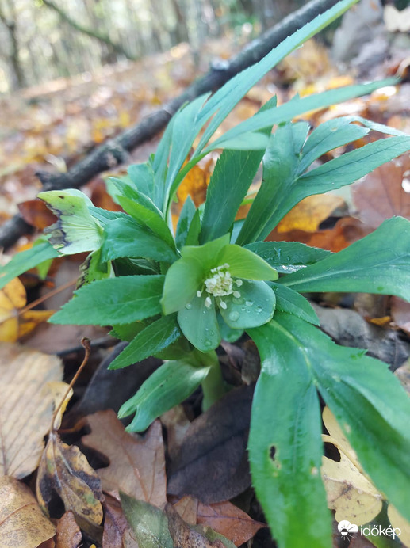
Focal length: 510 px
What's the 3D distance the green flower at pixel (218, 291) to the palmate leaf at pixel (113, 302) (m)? 0.043 metres
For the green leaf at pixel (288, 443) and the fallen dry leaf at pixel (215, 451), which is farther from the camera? the fallen dry leaf
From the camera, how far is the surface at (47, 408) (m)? 0.271 metres
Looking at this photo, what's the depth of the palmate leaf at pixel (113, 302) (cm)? 19.4 centimetres
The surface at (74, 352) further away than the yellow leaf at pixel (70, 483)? yes
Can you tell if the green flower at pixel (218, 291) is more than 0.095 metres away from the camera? yes
